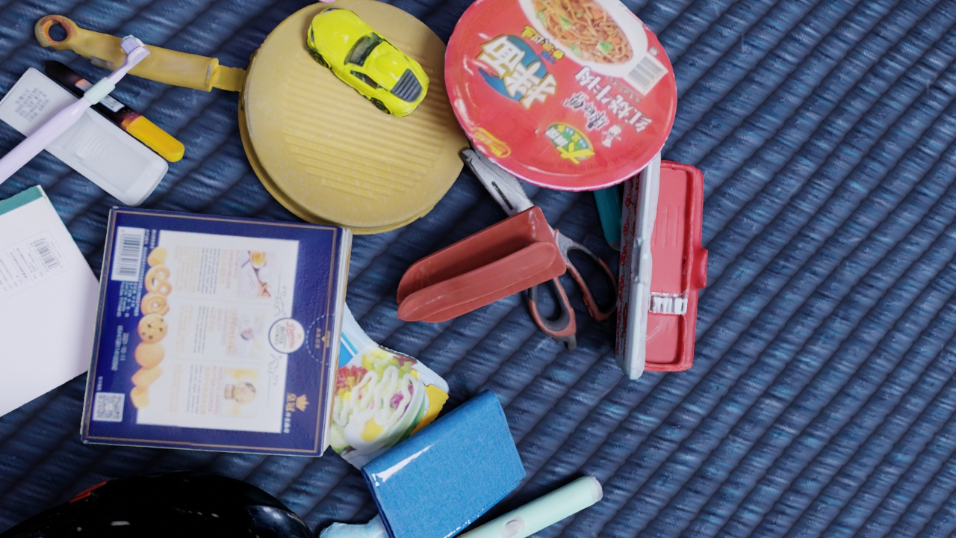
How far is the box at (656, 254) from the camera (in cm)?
62.8
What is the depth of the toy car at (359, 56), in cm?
54.7
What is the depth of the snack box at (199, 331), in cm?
53.9
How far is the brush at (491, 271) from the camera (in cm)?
57.8
